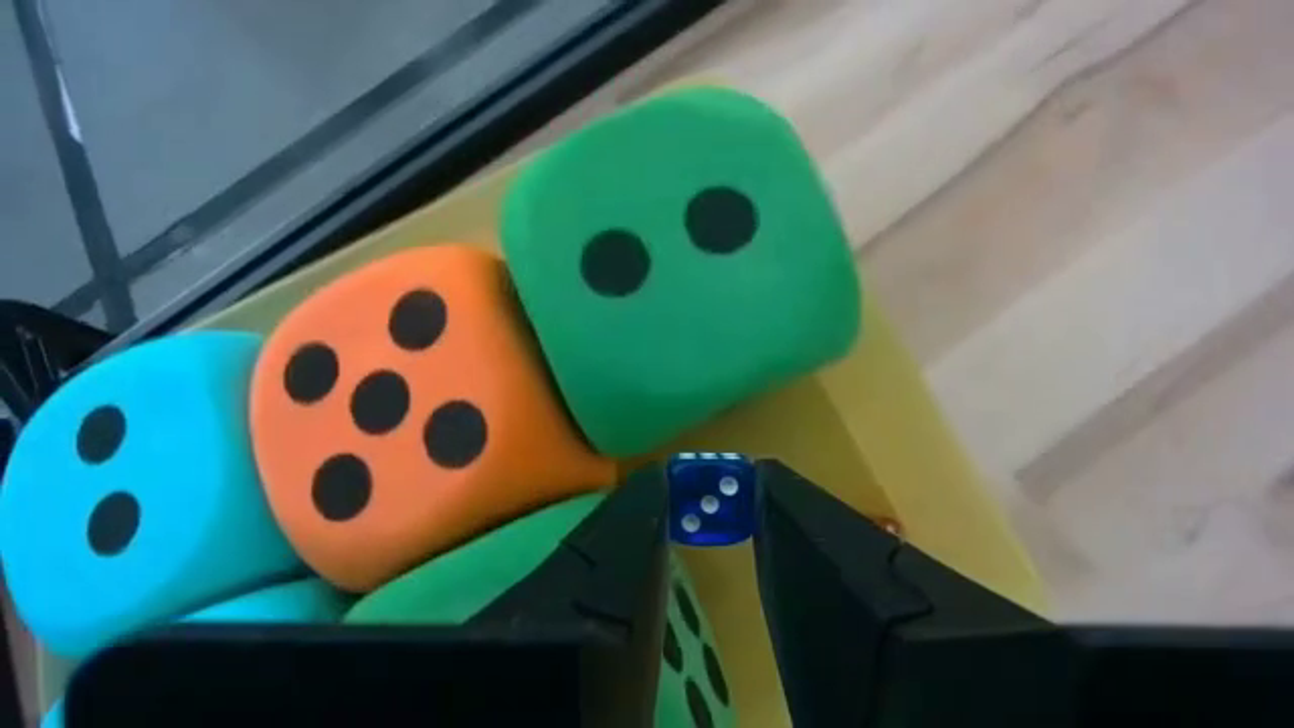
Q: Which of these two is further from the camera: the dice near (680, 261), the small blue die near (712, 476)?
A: the dice
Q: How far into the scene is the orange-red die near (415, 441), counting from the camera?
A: about 16.0 cm
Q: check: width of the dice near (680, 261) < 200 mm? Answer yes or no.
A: yes
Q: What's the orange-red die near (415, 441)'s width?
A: about 7.8 cm
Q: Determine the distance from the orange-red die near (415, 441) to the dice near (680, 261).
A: about 7.8 cm
